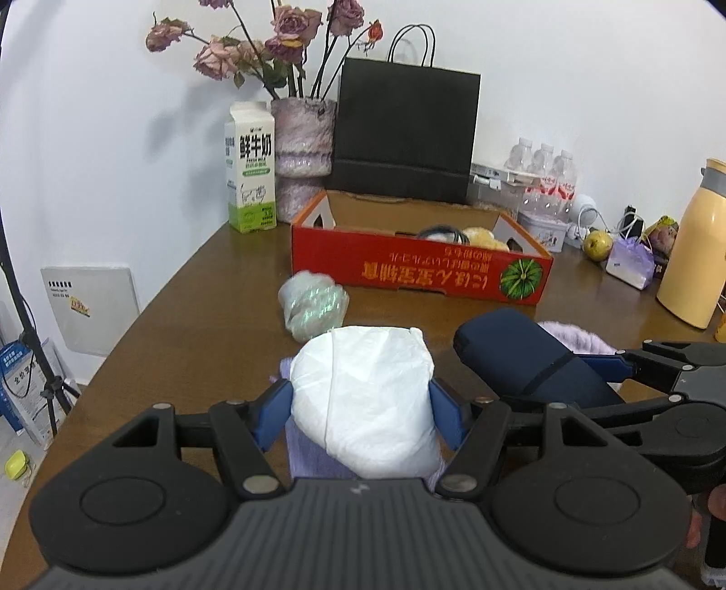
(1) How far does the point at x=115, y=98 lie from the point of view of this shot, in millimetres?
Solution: About 541 millimetres.
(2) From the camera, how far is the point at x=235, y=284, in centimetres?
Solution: About 39.9 centimetres.
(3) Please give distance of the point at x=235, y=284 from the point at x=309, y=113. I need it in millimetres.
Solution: About 331 millimetres.
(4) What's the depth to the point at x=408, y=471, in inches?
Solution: About 4.9 inches.
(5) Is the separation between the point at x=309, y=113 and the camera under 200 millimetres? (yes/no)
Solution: No.
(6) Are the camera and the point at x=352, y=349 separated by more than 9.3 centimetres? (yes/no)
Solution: Yes.
